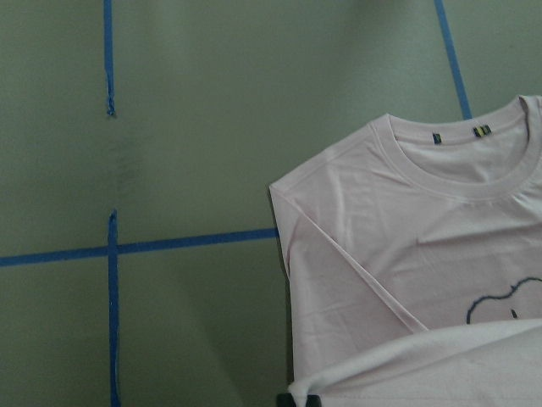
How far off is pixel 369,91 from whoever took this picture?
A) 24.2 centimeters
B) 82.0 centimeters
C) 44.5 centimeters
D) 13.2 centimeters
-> C
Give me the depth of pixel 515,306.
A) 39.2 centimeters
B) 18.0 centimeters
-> A
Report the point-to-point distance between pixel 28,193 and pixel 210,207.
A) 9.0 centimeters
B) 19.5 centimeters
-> B
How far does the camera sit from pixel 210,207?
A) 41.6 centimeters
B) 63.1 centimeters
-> A
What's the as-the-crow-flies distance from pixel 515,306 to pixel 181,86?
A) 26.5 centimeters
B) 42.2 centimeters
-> B
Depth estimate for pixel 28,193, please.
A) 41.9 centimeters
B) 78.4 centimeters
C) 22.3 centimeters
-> A
